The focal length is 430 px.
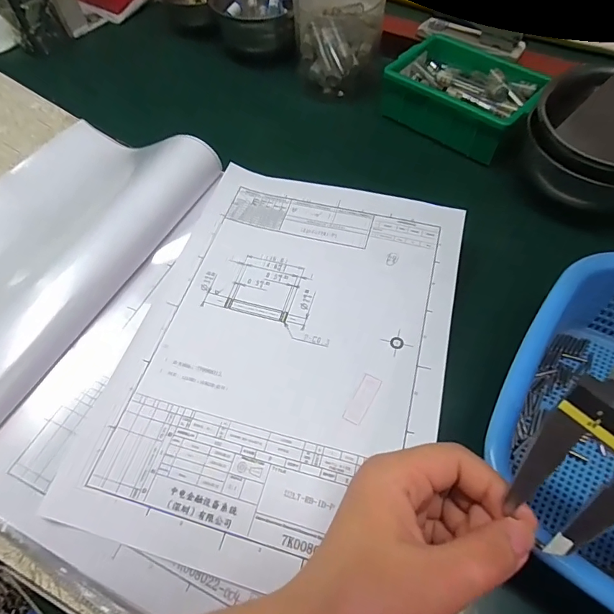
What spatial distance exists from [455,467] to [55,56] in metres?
0.712

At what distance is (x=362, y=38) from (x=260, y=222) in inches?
10.67

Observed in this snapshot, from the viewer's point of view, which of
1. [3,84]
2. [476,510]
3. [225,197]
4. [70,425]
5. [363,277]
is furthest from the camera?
[3,84]

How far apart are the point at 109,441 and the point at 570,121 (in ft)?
1.446

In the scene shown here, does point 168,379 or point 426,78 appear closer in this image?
point 168,379

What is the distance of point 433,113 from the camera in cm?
43.3

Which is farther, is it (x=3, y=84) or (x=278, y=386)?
(x=3, y=84)

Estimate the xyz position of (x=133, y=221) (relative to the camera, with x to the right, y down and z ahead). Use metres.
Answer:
(-0.140, -0.069, 0.342)

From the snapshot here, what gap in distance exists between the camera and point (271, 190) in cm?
37.6

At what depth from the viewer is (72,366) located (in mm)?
299

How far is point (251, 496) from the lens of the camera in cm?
24.7

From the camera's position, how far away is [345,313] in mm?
312

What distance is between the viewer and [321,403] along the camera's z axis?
277 mm

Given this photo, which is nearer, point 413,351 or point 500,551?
point 500,551

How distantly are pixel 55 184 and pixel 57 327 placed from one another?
0.176 m

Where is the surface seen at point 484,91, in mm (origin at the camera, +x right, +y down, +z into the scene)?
(171, -208, 411)

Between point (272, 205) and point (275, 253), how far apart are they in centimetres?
5.2

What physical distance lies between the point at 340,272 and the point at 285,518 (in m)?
0.175

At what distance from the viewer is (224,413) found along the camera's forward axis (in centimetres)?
27.5

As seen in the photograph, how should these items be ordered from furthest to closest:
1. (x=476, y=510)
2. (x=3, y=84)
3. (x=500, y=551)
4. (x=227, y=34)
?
(x=227, y=34) > (x=3, y=84) > (x=476, y=510) > (x=500, y=551)

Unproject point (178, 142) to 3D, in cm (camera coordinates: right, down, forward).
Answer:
(-11.3, -14.5, 37.6)

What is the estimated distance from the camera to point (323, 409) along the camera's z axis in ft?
0.901

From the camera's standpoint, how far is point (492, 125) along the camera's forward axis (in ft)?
1.296
